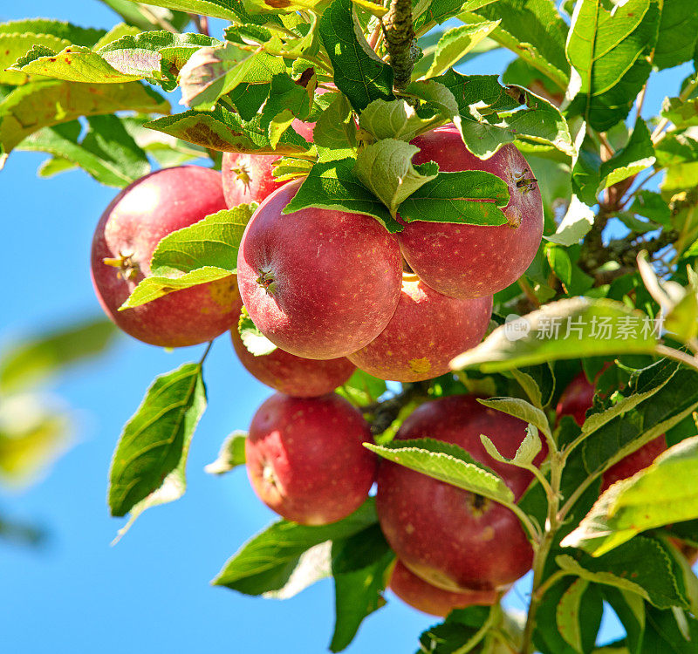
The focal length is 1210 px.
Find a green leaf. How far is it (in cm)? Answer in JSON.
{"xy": [563, 336], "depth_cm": 52.2}
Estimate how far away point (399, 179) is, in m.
0.592
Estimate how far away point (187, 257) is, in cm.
69.9
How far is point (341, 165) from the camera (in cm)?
61.7
